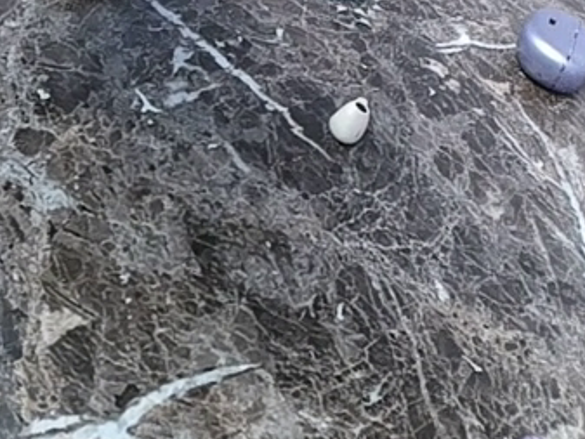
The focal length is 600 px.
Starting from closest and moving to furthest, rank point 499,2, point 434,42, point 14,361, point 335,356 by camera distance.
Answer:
point 14,361 < point 335,356 < point 434,42 < point 499,2

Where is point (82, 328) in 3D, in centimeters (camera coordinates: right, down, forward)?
(-6.5, 3.5, 17.6)

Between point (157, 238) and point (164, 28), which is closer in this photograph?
point (157, 238)

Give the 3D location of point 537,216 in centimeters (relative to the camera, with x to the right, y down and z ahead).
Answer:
(10.7, -0.1, 24.5)

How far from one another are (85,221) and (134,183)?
25 mm

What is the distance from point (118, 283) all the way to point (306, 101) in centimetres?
12.2

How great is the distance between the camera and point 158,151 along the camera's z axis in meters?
0.228

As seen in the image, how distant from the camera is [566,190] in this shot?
260 millimetres

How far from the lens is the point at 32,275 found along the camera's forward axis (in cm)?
18.3

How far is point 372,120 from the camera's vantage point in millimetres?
262

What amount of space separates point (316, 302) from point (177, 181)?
7.0 cm

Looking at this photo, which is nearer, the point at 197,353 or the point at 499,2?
the point at 197,353

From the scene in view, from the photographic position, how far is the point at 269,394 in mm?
176

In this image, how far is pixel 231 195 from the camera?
0.723 ft

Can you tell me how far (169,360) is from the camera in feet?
0.576

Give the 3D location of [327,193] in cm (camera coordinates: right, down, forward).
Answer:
(1.3, -1.0, 23.0)

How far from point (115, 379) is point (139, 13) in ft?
0.642

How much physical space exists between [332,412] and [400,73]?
0.177 meters

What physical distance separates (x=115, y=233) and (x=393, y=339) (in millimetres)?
102

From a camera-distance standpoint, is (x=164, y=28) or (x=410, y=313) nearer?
(x=410, y=313)

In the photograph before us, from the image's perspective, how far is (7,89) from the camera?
235 mm

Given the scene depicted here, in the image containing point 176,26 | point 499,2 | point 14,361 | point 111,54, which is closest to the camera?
point 14,361

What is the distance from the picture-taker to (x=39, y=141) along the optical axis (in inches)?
8.65
